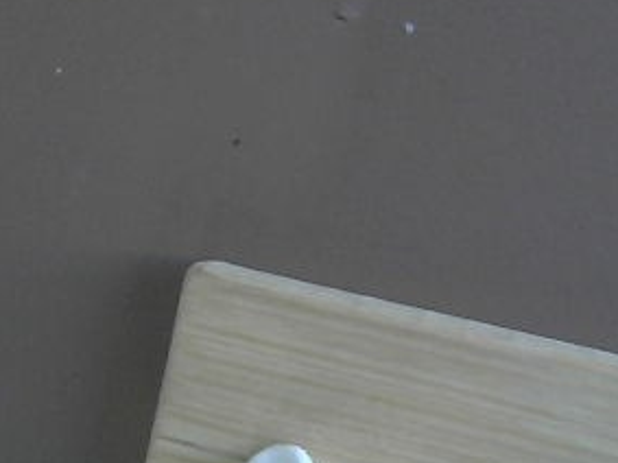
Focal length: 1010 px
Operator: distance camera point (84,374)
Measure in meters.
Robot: 0.253 meters
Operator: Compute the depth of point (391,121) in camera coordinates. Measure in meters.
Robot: 0.238 meters
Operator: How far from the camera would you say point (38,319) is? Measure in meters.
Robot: 0.256 meters
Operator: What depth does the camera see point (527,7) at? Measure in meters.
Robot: 0.232 meters
